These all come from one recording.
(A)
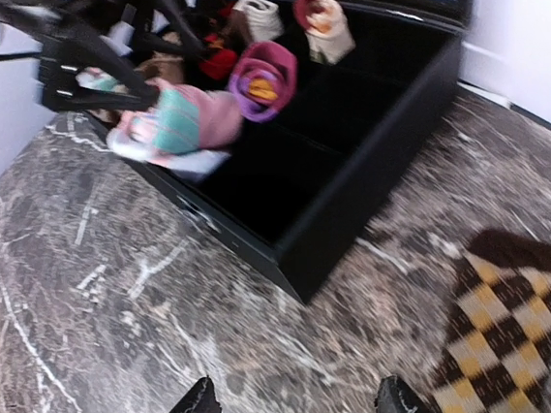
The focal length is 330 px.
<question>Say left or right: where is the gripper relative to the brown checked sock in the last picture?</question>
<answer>left</answer>
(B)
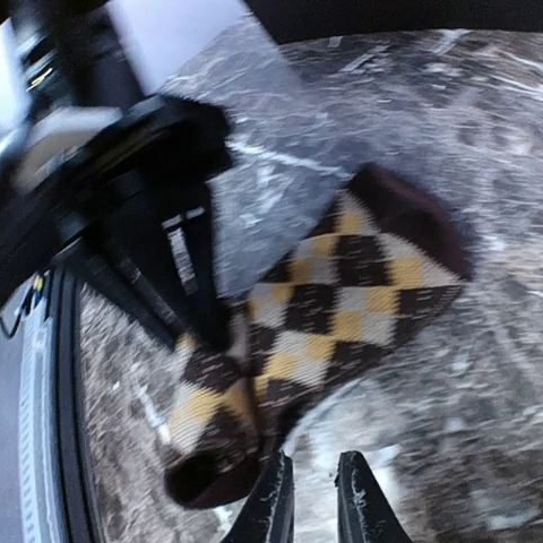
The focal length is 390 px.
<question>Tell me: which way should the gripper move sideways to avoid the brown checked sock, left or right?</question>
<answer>left</answer>
